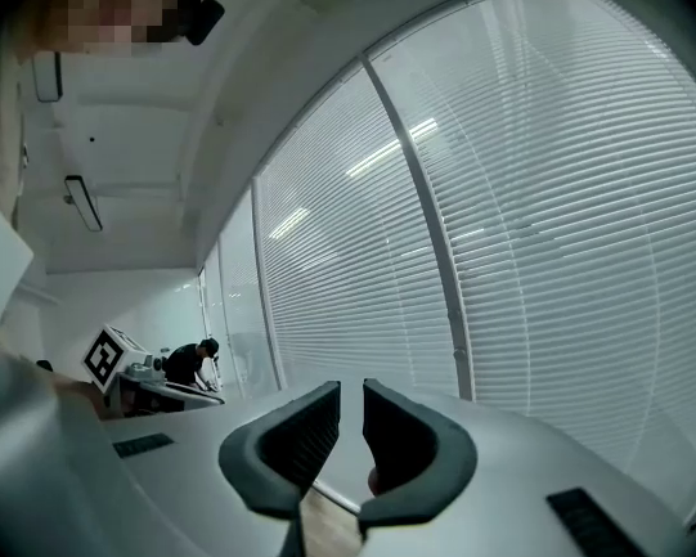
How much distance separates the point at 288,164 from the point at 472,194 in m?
1.037

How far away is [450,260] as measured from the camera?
500 mm

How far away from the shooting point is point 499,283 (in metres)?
0.426

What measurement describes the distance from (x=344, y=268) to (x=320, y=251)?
0.165m

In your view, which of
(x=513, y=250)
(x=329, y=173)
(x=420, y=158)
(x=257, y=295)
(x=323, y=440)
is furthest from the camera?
(x=257, y=295)

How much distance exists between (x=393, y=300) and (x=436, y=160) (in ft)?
1.568

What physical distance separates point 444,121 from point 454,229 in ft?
1.215

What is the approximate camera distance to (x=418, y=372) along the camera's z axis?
57.6 cm

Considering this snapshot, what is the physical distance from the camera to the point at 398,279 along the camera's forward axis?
628 millimetres

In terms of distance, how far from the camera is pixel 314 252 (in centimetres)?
91.1

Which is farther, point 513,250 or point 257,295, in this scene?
point 257,295

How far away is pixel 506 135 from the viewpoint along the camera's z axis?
380mm

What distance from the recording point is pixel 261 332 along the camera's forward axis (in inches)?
53.10

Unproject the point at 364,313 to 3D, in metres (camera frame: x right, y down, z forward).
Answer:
(0.063, 0.132, 0.723)

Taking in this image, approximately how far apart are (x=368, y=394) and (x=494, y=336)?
0.516m

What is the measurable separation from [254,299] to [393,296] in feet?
3.879

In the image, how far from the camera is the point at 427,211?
53.4cm

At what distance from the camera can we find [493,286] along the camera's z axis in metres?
0.436

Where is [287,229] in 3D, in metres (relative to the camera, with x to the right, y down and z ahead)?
(-0.344, -0.280, 1.065)

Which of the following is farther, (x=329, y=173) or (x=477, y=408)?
(x=329, y=173)

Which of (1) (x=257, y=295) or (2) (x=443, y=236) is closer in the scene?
(2) (x=443, y=236)

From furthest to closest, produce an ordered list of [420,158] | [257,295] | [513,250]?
[257,295]
[420,158]
[513,250]

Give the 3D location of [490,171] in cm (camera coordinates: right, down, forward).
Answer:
(39.1, -29.9, 42.4)
